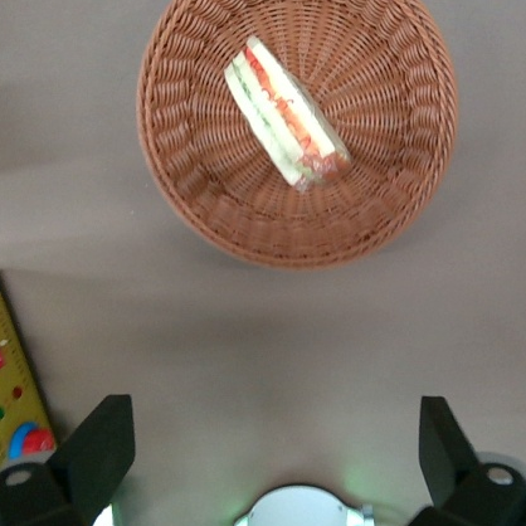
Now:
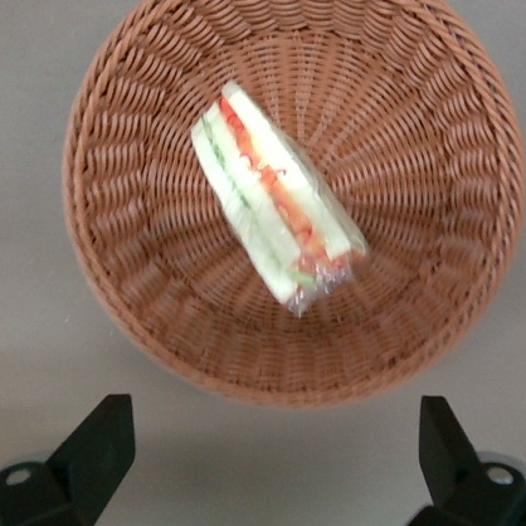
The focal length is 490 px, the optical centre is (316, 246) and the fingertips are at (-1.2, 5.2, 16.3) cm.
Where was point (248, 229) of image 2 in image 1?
[269, 139]
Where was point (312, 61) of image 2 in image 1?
[310, 19]
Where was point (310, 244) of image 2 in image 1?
[309, 148]
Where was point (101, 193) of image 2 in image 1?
[162, 117]
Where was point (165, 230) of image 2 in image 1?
[204, 145]
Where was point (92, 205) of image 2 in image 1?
[156, 126]
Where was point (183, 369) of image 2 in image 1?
[220, 242]
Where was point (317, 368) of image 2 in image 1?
[314, 242]
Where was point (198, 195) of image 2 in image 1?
[228, 119]
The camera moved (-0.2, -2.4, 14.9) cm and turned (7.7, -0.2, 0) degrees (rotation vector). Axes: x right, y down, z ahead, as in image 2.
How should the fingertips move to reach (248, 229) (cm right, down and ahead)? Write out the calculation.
Same point in image 1: (269, 139)
Lens distortion: small, but there's too little parallax to triangulate reliably
Depth ≈ 26.2 cm
Right of the camera = (x - centre x) * depth / focal length = (248 - 316) * 26.2 / 490 = -3.6 cm
Down from the camera = (y - centre y) * depth / focal length = (229 - 246) * 26.2 / 490 = -0.9 cm
Offset = (right, down, depth) - fingertips = (-3.6, -0.9, 26.2) - (-1.2, 5.2, 16.3) = (-2.4, -6.1, 9.9) cm
Would the fingertips close on that exact spot? no
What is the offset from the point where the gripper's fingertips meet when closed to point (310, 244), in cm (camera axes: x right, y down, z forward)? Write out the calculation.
Same point in image 1: (309, 148)
Lens distortion: small
With the camera's turn undone = (309, 148) rotated by (-7.7, 0.2, 0) degrees = (311, 215)
Parallax in y = 215 - 244 = -29 px
Pixels from centre = 215 - 246 = -31 px
Depth = (focal length * move down - pixels from centre * move ahead) / parallax = (490 * (-2.4) - (-31) * 14.9) / (-29) = (-1176 - (-461.9)) / (-29) = -714.1 / (-29) = 24.6 cm
Right of the camera = (x - centre x) * depth / focal length = (310 - 316) * 24.6 / 490 = -0.3 cm
Down from the camera = (y - centre y) * depth / focal length = (244 - 246) * 24.6 / 490 = -0.1 cm
Offset = (right, down, depth) - fingertips = (-0.3, -0.1, 24.6) - (-1.2, 5.2, 16.3) = (0.9, -5.3, 8.3) cm
Would the fingertips close on that exact spot? no
